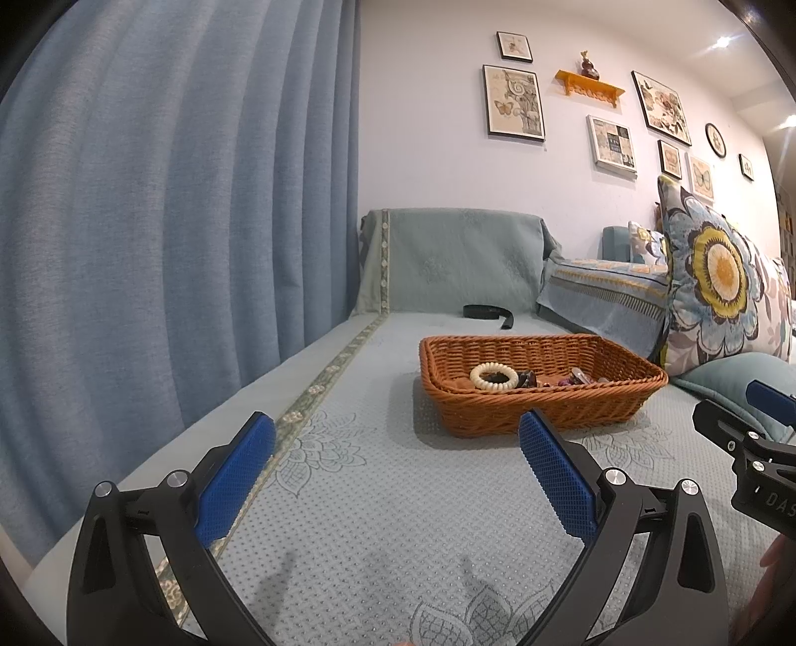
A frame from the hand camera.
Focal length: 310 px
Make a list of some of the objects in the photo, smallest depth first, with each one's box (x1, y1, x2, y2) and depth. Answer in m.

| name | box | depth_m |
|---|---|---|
| cream beaded bracelet | [470, 362, 518, 393] | 0.320 |
| brown wicker basket | [419, 334, 668, 437] | 0.424 |
| floral pillow | [628, 221, 667, 266] | 0.996 |
| black strap | [463, 305, 514, 329] | 1.102 |
| framed picture | [587, 115, 637, 177] | 1.142 |
| framed picture | [483, 65, 545, 141] | 1.173 |

